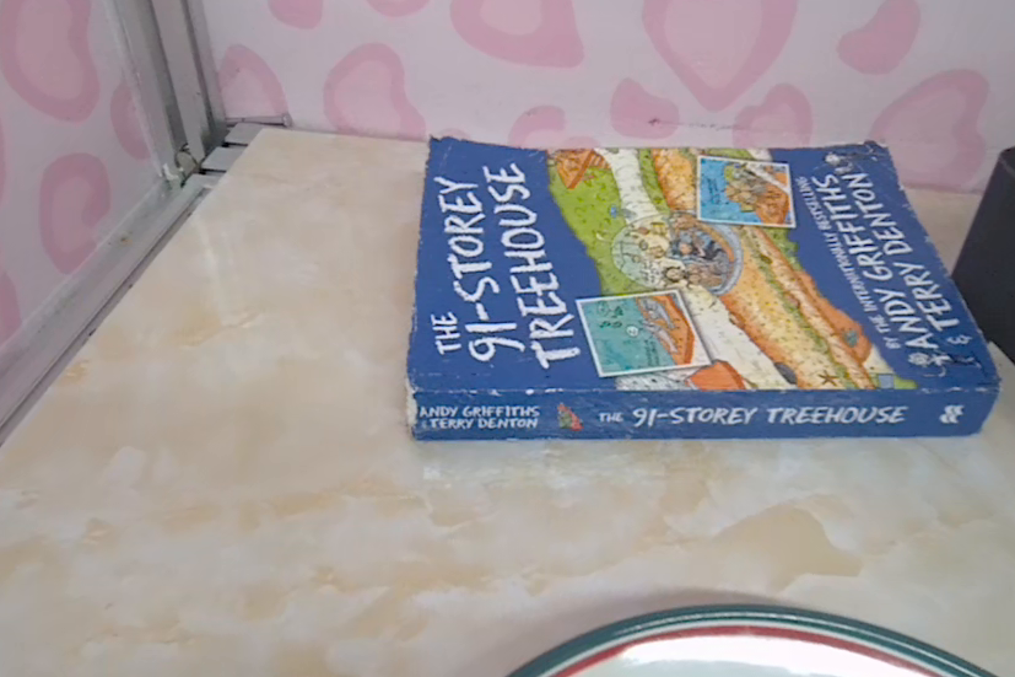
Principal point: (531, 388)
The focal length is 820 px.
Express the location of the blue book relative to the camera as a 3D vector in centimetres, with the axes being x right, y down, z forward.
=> 4.9, -3.6, 30.1
